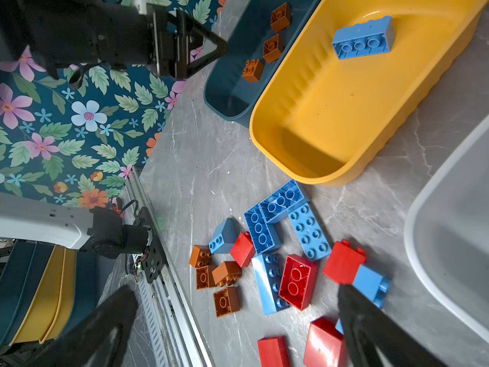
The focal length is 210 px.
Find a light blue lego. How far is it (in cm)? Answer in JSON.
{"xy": [366, 38], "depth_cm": 25.2}
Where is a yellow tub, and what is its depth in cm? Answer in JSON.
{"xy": [38, 319], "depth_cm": 57.0}
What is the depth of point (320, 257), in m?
0.24
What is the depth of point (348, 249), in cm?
22.1
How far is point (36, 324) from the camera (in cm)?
56.9
